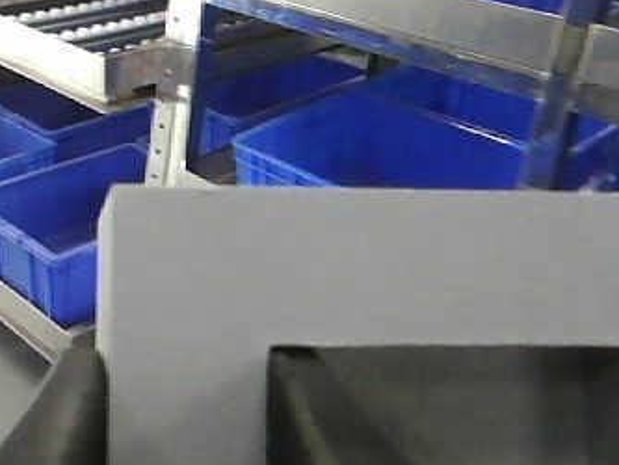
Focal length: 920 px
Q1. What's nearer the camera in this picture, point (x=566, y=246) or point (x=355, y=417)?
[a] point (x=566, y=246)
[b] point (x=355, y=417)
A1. [b]

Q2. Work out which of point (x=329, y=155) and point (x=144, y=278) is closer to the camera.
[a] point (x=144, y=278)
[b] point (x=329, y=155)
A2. [a]

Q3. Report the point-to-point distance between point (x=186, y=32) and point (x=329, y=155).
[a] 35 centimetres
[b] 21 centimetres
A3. [a]

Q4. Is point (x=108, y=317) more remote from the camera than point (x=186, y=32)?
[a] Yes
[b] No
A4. [b]

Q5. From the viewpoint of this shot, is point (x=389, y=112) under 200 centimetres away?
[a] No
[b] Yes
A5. [b]

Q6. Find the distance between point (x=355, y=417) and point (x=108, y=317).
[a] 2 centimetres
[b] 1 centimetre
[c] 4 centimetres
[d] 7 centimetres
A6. [c]

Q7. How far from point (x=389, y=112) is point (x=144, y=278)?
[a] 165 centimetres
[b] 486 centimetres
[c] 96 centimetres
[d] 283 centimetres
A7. [a]

